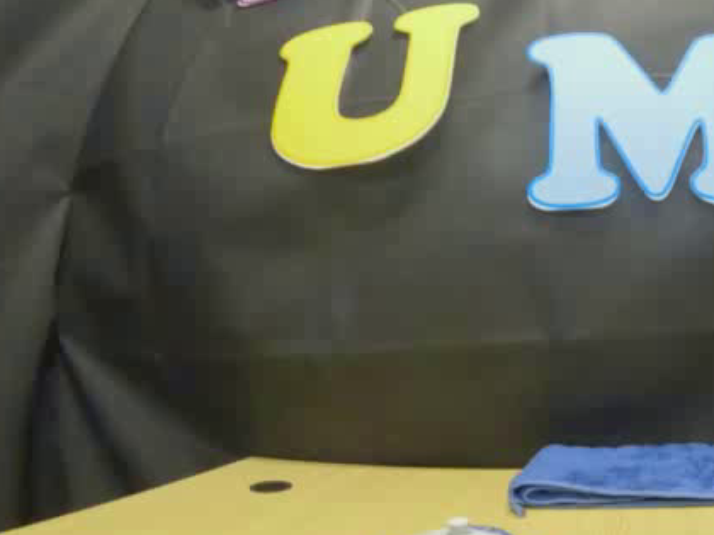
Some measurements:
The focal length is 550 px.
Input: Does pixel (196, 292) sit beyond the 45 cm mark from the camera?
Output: yes
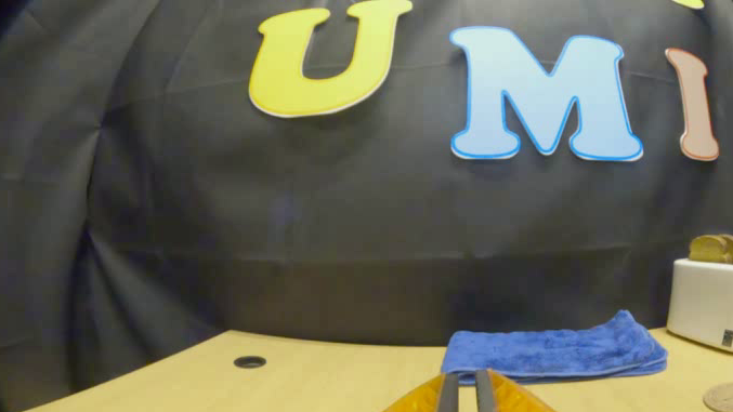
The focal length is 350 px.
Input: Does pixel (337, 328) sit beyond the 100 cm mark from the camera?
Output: no
